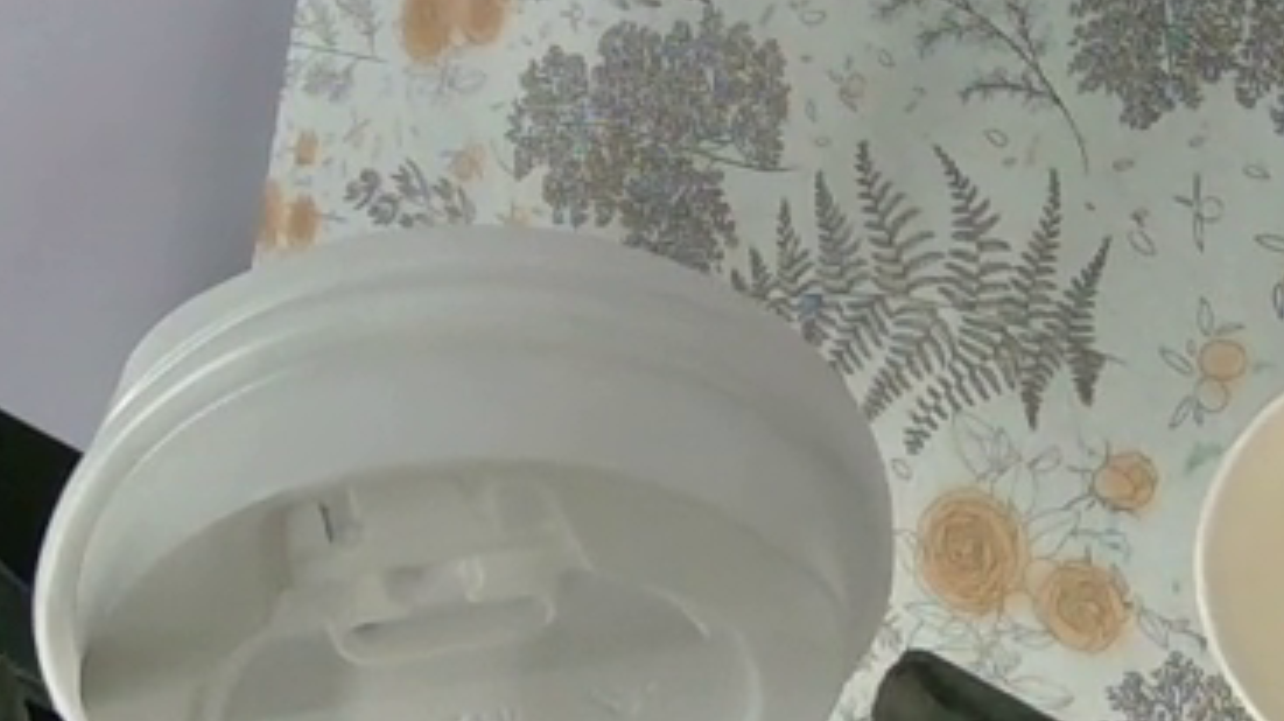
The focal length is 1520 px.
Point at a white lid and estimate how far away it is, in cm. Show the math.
Location: (460, 593)
Opposite edges: (47, 553), (886, 553)
Apparent size = 886 - 47 = 839 px
True size ≈ 8.1 cm
Depth = focal length · true size / apparent size = 1520 · 8.1 / 839 = 14.7 cm
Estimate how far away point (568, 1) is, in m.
0.621
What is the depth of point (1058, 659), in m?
0.457
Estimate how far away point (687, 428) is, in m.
0.133
